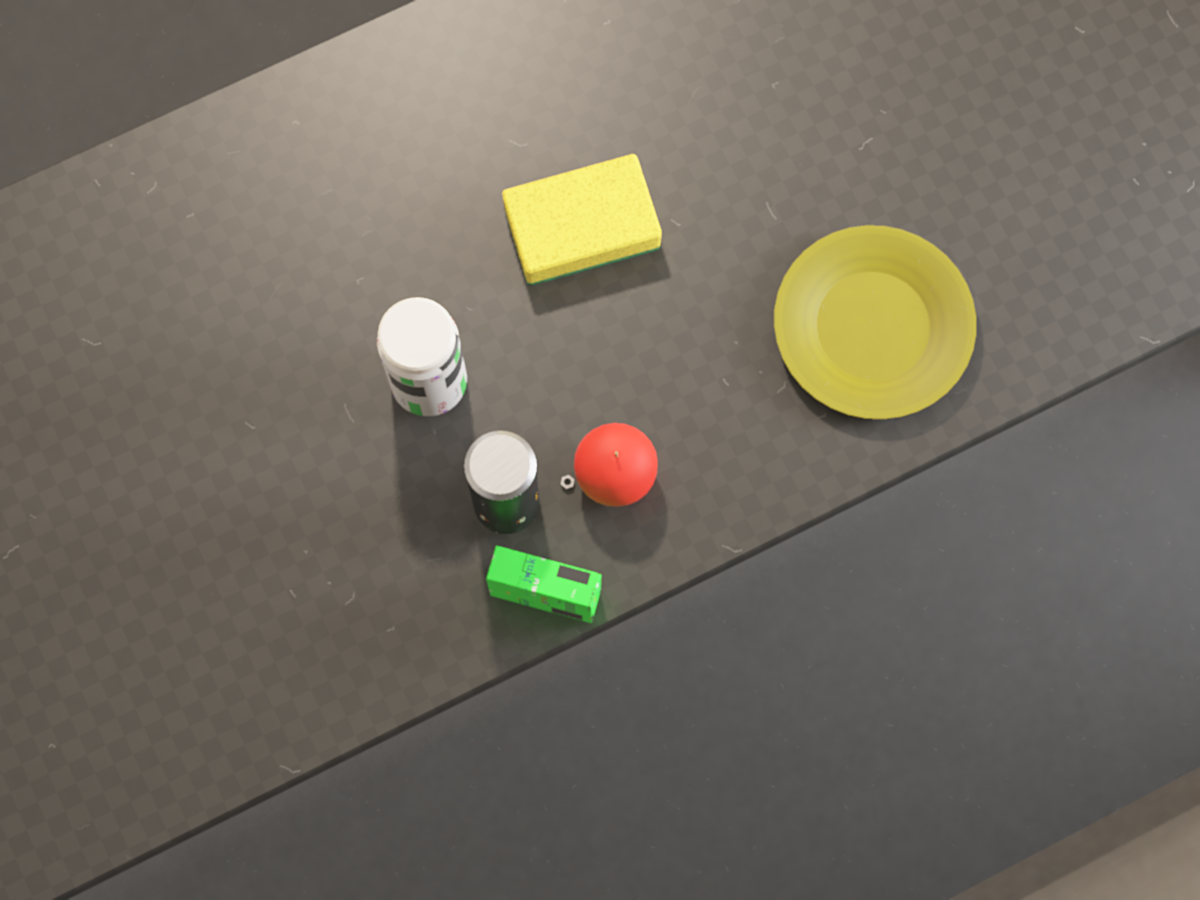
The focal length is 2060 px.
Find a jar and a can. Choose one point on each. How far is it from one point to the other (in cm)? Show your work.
Jar: at (422, 357), depth ~ 154.9 cm
Can: at (503, 482), depth ~ 152.6 cm
Difference in the image plane ~ 11.2 cm
Depth difference = 154.9 - 152.6 = 2.3 cm
Distance = sqrt(difference in the image plane**2 + depth difference**2) = sqrt(11.2**2 + 2.3**2) = 11.4 cm
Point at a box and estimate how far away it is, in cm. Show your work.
Location: (543, 584)
Edge pixels: (489, 569), (597, 599)
Size in pixels = sqrt((597 - 489)**2 + (599 - 569)**2) = 112 px
Physical size ~ 8.5 cm
Distance from the camera = focal length * physical size / size in pixels = 2060 * 8.5 / 112 = 156.3 cm
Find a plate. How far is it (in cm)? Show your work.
Location: (875, 322)
Edge pixels: (775, 316), (975, 327)
Size in pixels = sqrt((975 - 775)**2 + (327 - 316)**2) = 200 px
Physical size ~ 16.3 cm
Distance from the camera = focal length * physical size / size in pixels = 2060 * 16.3 / 200 = 167.9 cm
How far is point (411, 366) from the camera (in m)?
1.548
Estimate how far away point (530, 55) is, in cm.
175.3
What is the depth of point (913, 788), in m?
2.539
